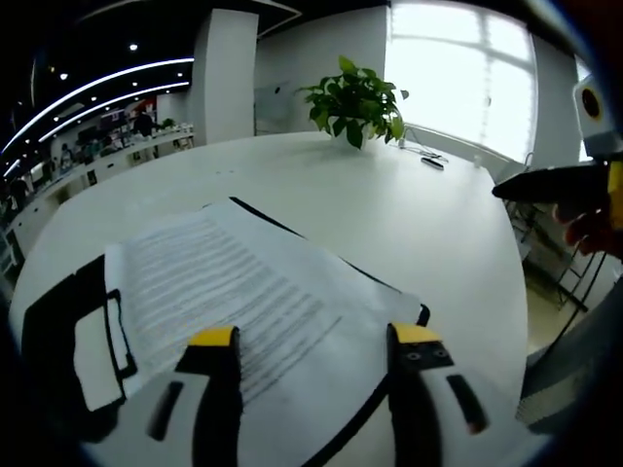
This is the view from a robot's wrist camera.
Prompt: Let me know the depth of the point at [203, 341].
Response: Looks like 2.9 inches.

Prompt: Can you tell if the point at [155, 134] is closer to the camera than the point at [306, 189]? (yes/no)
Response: No

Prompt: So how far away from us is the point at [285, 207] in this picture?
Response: Looks like 11.5 inches.

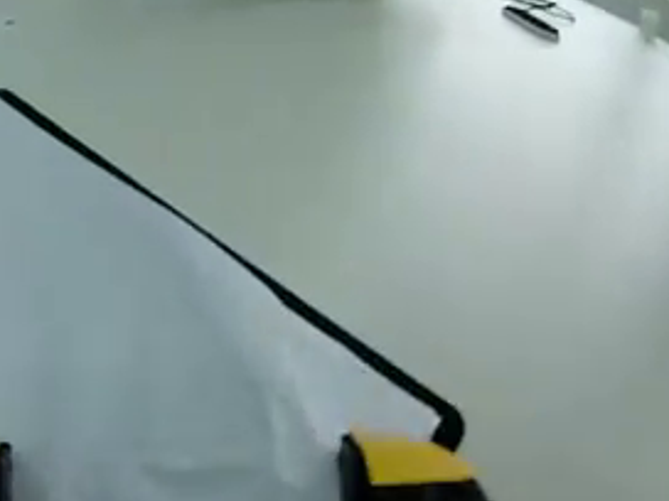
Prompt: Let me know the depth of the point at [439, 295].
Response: Looks like 8.5 inches.

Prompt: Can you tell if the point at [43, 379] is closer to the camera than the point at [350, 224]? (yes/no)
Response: Yes

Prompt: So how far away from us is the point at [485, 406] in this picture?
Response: Looks like 7.0 inches.

